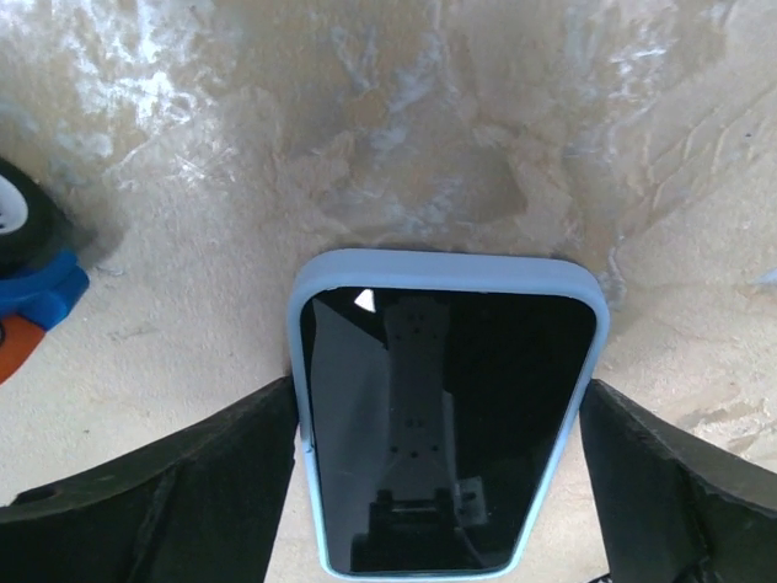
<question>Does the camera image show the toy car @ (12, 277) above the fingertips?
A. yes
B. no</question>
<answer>A</answer>
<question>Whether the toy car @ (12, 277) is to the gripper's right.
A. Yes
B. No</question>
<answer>B</answer>
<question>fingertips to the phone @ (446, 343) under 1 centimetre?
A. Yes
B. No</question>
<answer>B</answer>
